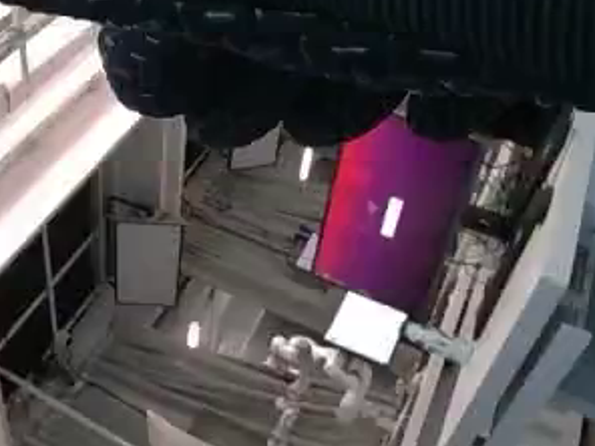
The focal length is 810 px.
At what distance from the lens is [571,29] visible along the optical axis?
0.065m

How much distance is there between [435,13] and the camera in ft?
0.223

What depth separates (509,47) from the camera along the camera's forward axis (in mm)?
68

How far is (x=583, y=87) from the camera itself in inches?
2.67

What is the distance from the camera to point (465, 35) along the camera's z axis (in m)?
0.068
